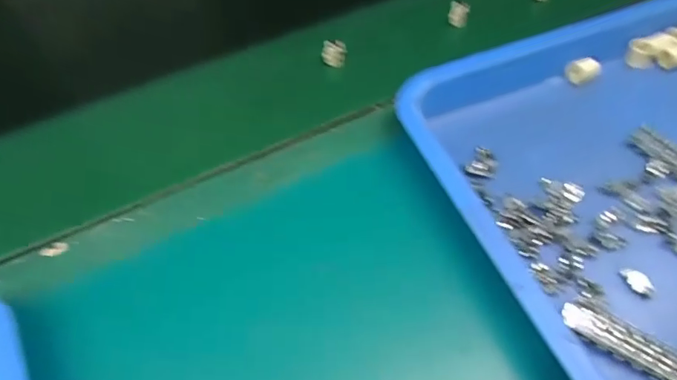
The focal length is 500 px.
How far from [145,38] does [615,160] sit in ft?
2.171

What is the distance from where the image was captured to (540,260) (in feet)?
1.161

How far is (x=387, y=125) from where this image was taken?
438 millimetres

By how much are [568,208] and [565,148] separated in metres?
0.060

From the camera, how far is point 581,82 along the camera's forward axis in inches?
18.16

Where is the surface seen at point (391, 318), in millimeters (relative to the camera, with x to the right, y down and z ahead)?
(42, 100, 389)

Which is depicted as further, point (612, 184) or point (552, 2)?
point (552, 2)

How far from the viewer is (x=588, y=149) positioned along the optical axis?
404mm

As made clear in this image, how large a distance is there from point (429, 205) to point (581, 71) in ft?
0.656

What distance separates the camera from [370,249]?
0.404 metres

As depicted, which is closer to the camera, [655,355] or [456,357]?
[655,355]

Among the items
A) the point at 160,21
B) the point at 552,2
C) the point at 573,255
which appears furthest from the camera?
the point at 160,21

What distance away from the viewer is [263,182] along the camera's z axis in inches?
15.89

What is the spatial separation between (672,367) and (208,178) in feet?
1.157

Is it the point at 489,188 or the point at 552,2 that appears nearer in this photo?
the point at 489,188

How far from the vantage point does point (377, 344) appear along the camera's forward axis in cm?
38.2

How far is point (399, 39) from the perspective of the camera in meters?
0.526

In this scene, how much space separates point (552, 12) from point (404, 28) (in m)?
0.172

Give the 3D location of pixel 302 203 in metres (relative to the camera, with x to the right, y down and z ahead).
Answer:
(-0.029, 0.011, 0.402)

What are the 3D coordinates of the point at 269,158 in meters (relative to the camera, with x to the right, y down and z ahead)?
(-0.059, -0.027, 0.420)

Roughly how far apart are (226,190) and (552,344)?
259 mm

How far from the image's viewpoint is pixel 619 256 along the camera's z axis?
352mm

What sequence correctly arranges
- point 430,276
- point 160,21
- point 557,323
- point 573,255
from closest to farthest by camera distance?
point 557,323 < point 573,255 < point 430,276 < point 160,21
